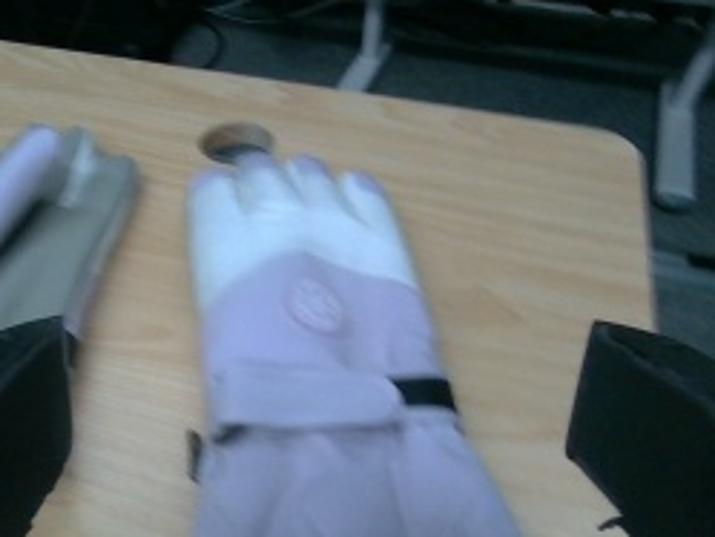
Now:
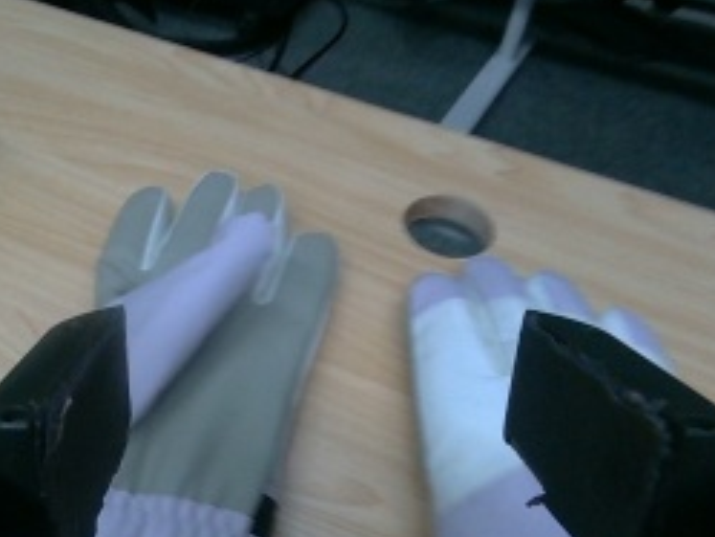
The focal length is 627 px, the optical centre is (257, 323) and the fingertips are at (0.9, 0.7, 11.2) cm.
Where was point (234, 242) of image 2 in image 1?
[24, 153]
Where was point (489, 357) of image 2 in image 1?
[239, 207]
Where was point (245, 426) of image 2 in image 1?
[45, 285]
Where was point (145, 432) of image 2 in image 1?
out of view
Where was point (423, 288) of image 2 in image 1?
[197, 177]
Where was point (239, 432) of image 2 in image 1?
[40, 290]
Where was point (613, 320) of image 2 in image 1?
[349, 180]
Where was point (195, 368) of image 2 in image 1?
[8, 256]
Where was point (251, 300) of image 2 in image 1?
[55, 203]
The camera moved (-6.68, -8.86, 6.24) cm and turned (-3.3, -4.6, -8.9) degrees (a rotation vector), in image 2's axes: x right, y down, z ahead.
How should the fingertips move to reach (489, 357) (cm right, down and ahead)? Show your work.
Same point in image 1: (239, 207)
Lens distortion: small
With the camera's turn undone = (239, 207) rotated by (3.3, 4.6, 8.9) degrees = (311, 172)
Shift in y = 172 - 357 = -185 px
Pixels from centre = 172 - 323 = -151 px
Depth = (focal length × move down - pixels from centre × move ahead) / shift = (627 × (-8.86) - (-151) × 6.24) / (-185) = (-5555.22 - (-942.24)) / (-185) = -4612.98 / (-185) = 24.9 cm
Right of the camera = (x - centre x) × depth / focal length = (489 - 257) × 24.9 / 627 = 9.2 cm
Down from the camera = (y - centre y) × depth / focal length = (357 - 323) × 24.9 / 627 = 1.4 cm
Offset = (right, down, depth) - fingertips = (9.2, 1.4, 24.9) - (0.9, 0.7, 11.2) = (8.3, 0.7, 13.7) cm
Would closing now pinch that exact spot? no
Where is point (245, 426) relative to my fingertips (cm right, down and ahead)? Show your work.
Same point in image 1: (45, 285)
Lens distortion: small
With the camera's turn undone = (45, 285) rotated by (3.3, 4.6, 8.9) degrees = (109, 222)
Shift in y = 222 - 426 = -204 px
Pixels from centre = 222 - 323 = -101 px
Depth = (focal length × move down - pixels from centre × move ahead) / shift = (627 × (-8.86) - (-101) × 6.24) / (-204) = (-5555.22 - (-630.24)) / (-204) = -4924.98 / (-204) = 24.1 cm
Right of the camera = (x - centre x) × depth / focal length = (245 - 257) × 24.1 / 627 = -0.5 cm
Down from the camera = (y - centre y) × depth / focal length = (426 - 323) × 24.1 / 627 = 4.0 cm
Offset = (right, down, depth) - fingertips = (-0.5, 4.0, 24.1) - (0.9, 0.7, 11.2) = (-1.4, 3.3, 12.9) cm
Would closing now pinch that exact spot? no
